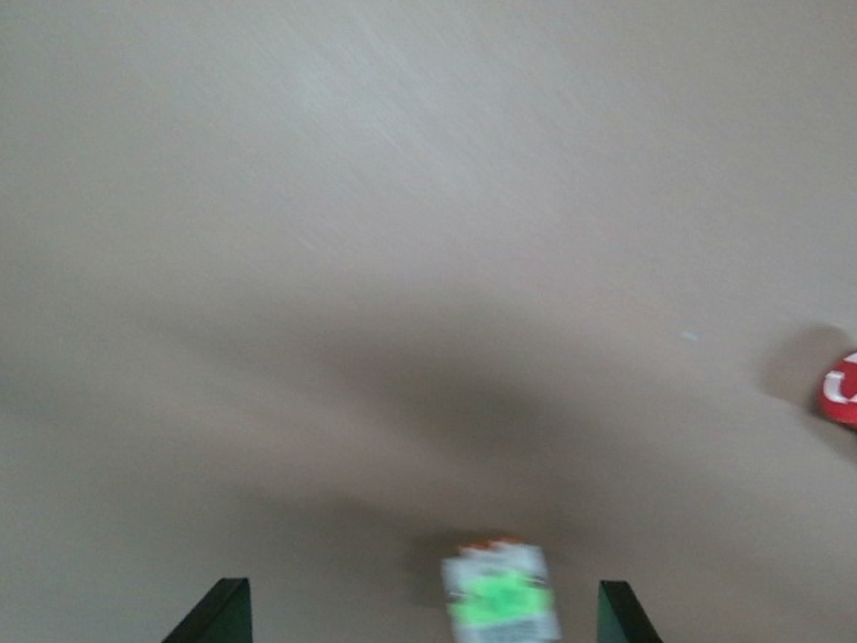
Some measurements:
> Which direction, up or down in its own view, must the hand go to point right at the green-faced button at (x=497, y=614)?
down
> Right or left: which way to slide the gripper toward the green-faced button at (x=497, y=614)?
right
